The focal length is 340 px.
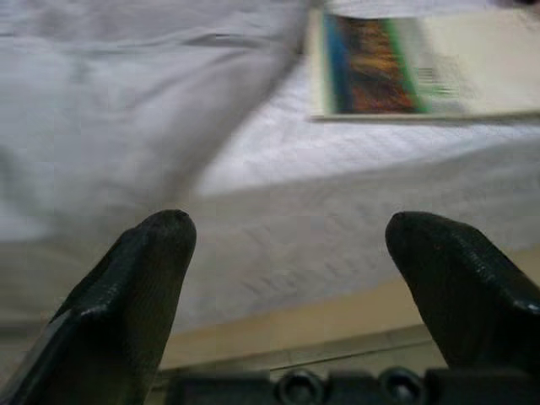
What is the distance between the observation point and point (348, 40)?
1.272ft

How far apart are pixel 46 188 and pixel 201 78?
145 mm

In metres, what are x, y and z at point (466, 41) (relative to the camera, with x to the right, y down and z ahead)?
(0.218, -0.176, 0.376)

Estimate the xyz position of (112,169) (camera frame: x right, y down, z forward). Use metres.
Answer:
(-0.105, -0.021, 0.229)

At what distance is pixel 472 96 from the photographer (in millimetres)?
316

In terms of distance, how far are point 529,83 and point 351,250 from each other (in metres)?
0.229

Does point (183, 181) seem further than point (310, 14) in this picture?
No

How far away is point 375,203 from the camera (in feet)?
1.003

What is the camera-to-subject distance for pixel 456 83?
13.02 inches

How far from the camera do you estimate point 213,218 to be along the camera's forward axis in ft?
0.948

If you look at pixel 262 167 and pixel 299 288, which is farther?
pixel 299 288

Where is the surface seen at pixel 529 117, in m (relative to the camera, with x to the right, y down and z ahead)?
(0.227, -0.072, 0.296)

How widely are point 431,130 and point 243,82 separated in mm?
171

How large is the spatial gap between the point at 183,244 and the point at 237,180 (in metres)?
0.189

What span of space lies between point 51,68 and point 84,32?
0.629 feet

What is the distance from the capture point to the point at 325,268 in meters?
0.350

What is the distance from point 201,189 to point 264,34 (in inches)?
6.63

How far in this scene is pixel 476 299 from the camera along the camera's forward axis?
65 mm

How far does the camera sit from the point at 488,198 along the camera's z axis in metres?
0.320

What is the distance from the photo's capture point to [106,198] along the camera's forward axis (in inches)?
8.94

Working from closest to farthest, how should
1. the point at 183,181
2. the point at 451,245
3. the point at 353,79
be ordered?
the point at 451,245, the point at 183,181, the point at 353,79

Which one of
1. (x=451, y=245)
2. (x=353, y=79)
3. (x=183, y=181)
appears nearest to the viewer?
(x=451, y=245)

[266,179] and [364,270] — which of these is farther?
[364,270]
